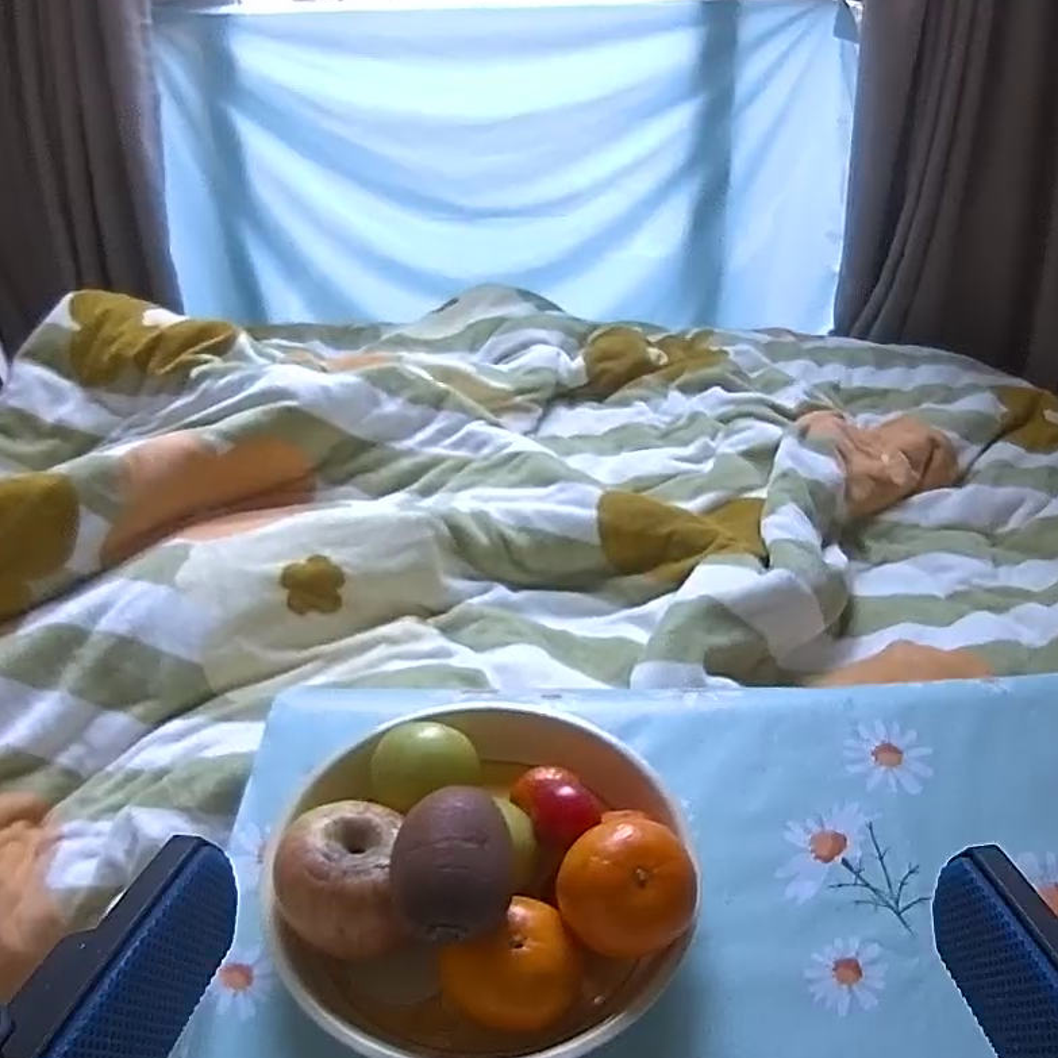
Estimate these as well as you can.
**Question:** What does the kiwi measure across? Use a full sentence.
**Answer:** The real-world width of the kiwi is close to 5 centimeters.

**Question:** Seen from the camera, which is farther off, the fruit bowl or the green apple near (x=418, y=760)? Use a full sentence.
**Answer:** Checking the fruit bowl against the green apple near (x=418, y=760), the farther from the camera turns out to be the green apple.

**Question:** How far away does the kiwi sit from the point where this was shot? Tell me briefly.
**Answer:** The depth of the kiwi is 31 centimeters.

